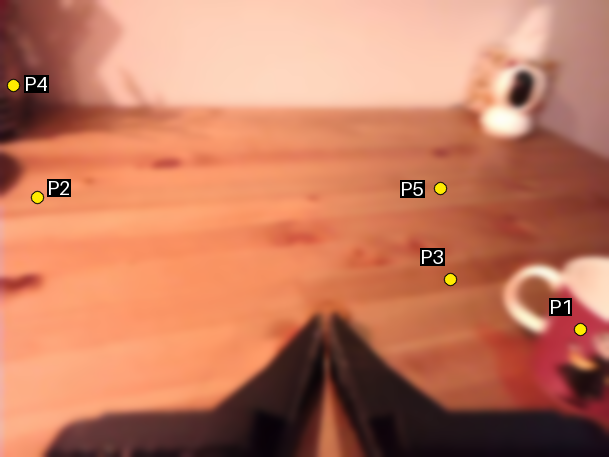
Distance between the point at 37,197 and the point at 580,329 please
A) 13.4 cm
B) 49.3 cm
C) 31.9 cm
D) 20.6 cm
B) 49.3 cm
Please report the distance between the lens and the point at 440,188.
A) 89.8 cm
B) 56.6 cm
B) 56.6 cm
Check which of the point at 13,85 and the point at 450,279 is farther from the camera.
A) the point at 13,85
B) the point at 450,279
A) the point at 13,85
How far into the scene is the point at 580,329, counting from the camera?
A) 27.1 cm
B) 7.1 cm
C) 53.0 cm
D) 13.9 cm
A) 27.1 cm
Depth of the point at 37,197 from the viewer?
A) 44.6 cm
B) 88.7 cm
A) 44.6 cm
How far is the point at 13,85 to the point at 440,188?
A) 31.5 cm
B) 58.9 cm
B) 58.9 cm
